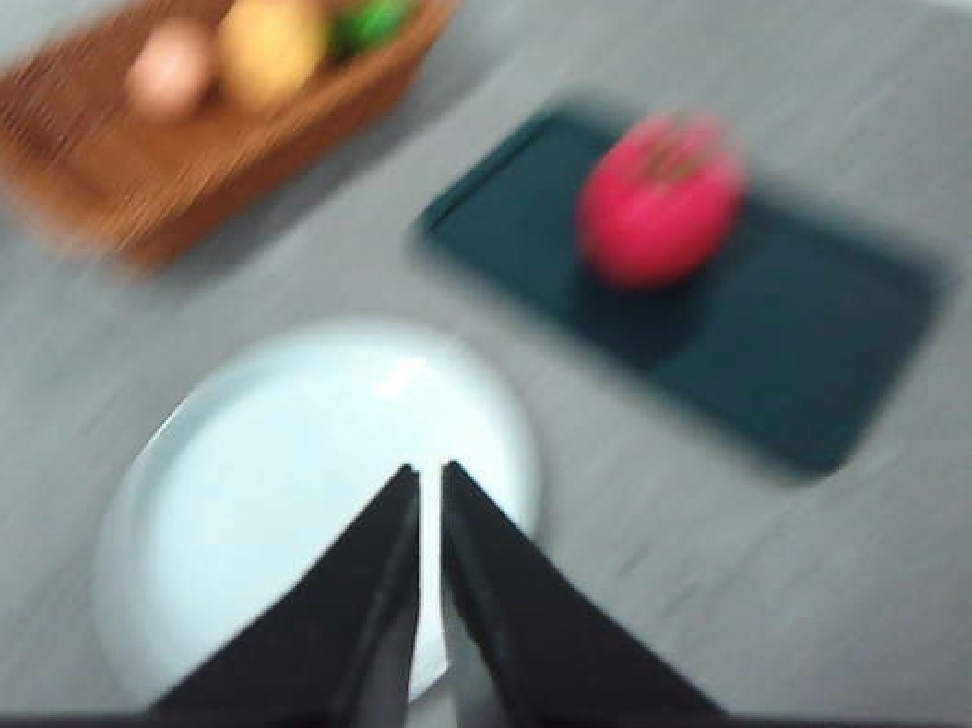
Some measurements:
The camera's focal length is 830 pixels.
true length of the pale egg-shaped fruit at 172,76 ... 7.7 cm.
